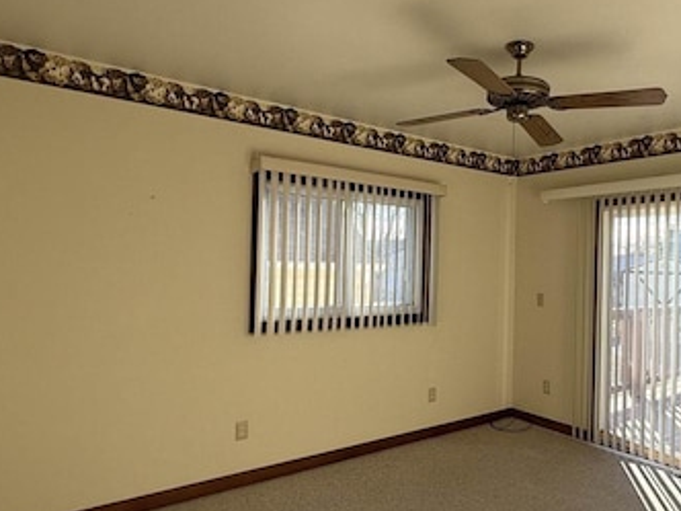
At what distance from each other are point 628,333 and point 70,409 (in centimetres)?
344

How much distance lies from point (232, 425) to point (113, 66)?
2084 millimetres

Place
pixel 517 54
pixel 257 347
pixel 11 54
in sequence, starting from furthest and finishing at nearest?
1. pixel 257 347
2. pixel 11 54
3. pixel 517 54

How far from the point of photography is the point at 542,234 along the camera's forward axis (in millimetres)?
4576

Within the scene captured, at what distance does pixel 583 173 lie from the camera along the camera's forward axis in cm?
425

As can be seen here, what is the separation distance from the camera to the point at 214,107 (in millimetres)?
3571

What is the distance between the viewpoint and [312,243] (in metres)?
3.84

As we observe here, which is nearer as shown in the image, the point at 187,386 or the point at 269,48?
the point at 269,48

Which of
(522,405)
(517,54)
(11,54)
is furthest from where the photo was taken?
(522,405)

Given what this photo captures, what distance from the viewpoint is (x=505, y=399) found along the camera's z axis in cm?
484

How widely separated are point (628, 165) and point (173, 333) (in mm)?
3234

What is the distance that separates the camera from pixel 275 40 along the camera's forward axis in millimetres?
2710

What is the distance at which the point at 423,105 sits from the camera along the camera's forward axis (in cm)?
353

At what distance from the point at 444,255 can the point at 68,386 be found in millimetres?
2573

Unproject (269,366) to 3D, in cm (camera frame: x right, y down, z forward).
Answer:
(-40, 70, 377)

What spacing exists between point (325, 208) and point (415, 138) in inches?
37.4

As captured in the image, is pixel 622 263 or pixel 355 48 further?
pixel 622 263

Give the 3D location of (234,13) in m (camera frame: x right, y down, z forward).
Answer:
(-0.39, -0.97, 2.47)

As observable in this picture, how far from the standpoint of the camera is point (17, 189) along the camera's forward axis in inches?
122

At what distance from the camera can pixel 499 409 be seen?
4.80 metres

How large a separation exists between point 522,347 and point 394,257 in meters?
1.49

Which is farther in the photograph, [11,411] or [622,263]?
[622,263]

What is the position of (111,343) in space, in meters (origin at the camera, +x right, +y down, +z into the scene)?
(-1.13, 0.46, 3.31)
